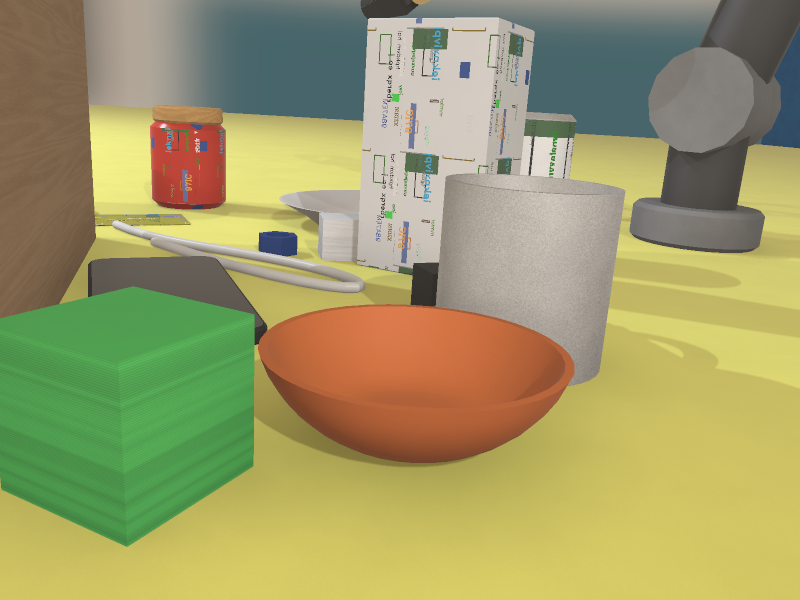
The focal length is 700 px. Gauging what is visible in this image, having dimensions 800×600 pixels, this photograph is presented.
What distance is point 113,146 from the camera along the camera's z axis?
137.0cm

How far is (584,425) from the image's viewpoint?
0.26 metres

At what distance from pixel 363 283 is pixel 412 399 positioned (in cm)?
16.8

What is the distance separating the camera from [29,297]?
0.956 feet

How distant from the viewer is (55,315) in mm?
190

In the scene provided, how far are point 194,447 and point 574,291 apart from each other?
0.16 m

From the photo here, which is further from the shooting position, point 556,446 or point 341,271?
point 341,271

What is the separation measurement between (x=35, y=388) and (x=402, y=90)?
0.32 m

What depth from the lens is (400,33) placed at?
17.28 inches

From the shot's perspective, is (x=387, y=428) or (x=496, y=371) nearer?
(x=387, y=428)

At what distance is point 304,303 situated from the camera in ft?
1.28

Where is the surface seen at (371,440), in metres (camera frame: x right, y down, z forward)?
(-0.008, 0.040, 0.199)

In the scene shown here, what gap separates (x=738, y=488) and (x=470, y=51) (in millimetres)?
294

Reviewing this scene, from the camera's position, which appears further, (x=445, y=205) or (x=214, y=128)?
(x=214, y=128)

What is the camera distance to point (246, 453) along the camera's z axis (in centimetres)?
21.0

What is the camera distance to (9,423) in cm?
18.5

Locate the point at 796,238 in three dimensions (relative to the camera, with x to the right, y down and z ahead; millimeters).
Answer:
(417, -65, 741)
